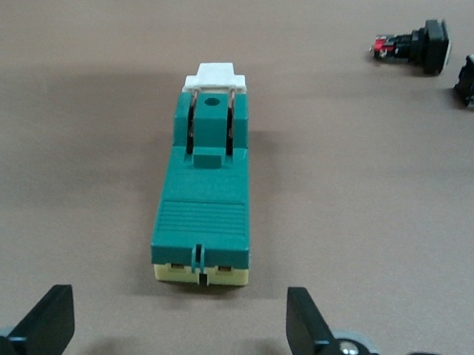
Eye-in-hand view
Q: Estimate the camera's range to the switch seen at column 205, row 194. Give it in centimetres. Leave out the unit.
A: 18.0
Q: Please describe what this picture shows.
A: A teal plastic device with a white end and a pale yellow base lies on a plain beige surface between two black gripper fingers, with a black component bearing a red part at the upper right and another black item partly visible at the right edge.
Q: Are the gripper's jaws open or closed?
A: The gripper's jaws are open.
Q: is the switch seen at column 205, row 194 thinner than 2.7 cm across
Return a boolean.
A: False
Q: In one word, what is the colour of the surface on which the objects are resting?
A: Beige
